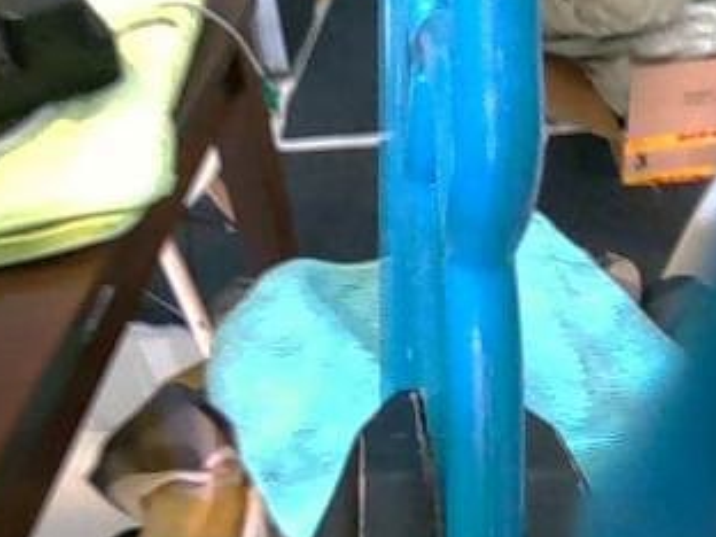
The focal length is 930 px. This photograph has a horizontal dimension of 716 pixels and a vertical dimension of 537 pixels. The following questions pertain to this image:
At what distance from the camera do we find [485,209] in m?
0.070

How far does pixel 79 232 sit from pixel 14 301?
1.82 inches

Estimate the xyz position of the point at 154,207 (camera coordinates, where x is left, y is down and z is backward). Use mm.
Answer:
(106, -32, -478)

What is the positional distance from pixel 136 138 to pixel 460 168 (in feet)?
1.434

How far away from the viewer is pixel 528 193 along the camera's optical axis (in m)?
0.071

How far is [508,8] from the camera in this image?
6.9 cm

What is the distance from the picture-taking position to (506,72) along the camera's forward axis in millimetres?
69

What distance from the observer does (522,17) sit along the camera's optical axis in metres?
0.069

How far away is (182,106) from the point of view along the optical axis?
53.6 centimetres

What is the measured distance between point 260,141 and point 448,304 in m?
0.658

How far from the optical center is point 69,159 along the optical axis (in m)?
0.478

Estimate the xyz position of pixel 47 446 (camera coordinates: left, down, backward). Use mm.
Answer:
(131, 74, -383)

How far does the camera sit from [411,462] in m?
0.086

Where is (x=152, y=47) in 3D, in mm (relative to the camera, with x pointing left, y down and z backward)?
(123, -133, -550)

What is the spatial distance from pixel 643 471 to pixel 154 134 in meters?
0.439

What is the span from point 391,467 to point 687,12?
1175 mm

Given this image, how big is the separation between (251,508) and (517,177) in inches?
14.65

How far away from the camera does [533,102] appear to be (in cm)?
7.0
